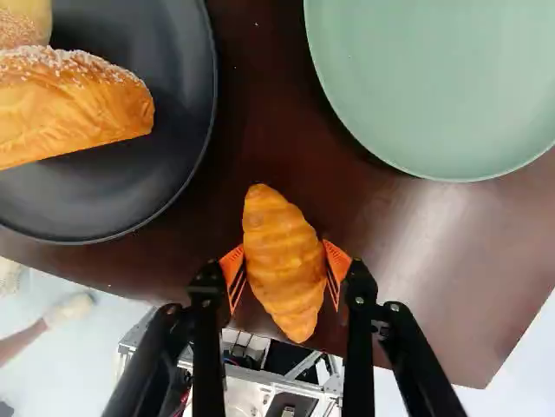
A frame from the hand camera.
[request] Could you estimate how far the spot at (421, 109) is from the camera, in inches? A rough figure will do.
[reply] Looks like 7 inches.
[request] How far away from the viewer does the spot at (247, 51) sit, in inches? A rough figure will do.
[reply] About 6 inches from the camera.
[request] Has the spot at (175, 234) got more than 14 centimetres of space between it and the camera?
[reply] yes
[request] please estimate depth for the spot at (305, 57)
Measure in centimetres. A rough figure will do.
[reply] The depth is 16 centimetres.
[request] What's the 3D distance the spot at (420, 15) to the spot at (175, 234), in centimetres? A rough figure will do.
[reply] approx 27 centimetres
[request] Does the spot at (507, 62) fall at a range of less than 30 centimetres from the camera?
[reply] yes
